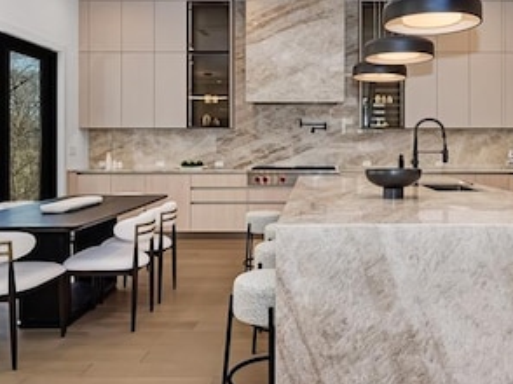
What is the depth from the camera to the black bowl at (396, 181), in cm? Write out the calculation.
Opposite edges: (365, 175), (421, 175)
Physical size across the view ≈ 29.2 cm
Size in pixels = 421 − 365 = 56 px
Focal length ≈ 520 px
Depth = focal length × physical size / size in pixels = 520 × 29.2 / 56 = 271.1 cm
